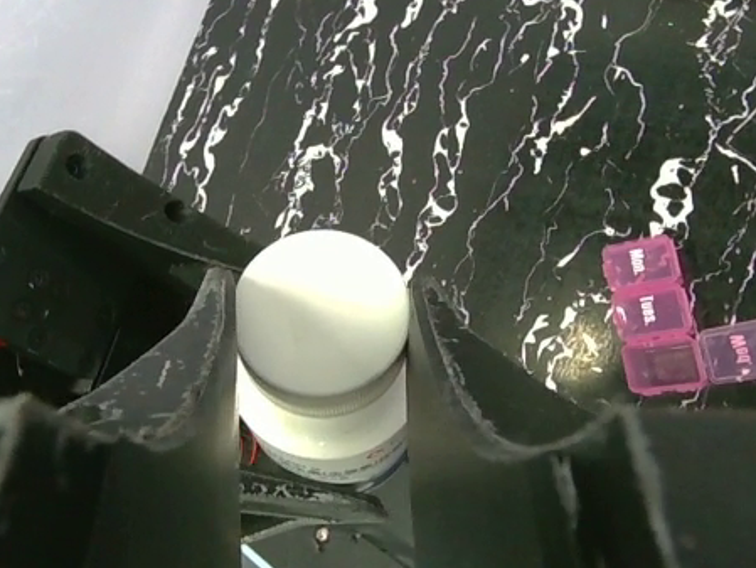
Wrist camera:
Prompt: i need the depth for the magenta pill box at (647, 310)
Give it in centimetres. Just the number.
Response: 36.8

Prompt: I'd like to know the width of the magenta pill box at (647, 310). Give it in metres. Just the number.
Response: 0.041

